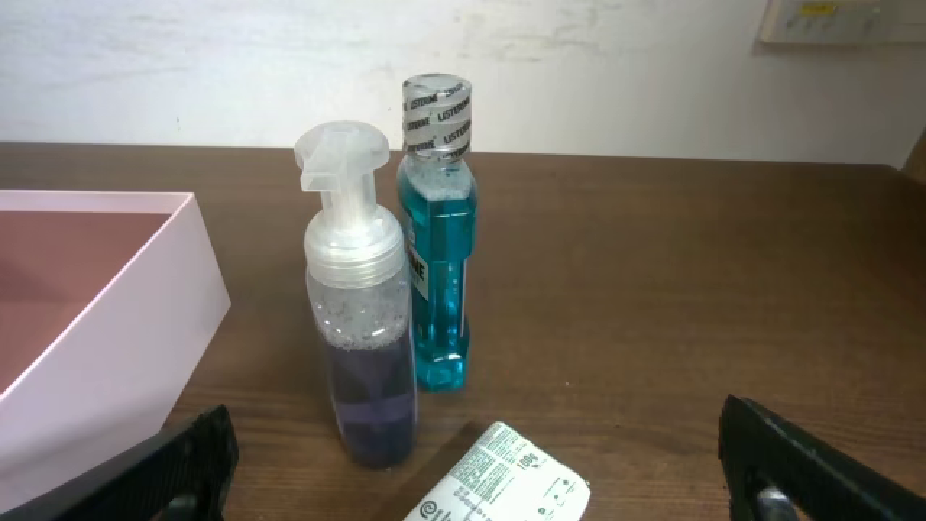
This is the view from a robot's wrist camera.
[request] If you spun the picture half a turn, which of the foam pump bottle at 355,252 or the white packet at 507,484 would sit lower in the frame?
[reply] The foam pump bottle
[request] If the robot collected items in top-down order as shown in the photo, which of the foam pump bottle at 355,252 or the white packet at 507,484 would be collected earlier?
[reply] The foam pump bottle
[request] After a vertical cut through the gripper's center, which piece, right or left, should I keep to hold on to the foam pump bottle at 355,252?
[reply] Left
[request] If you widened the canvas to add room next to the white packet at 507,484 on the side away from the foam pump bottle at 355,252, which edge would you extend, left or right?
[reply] Right
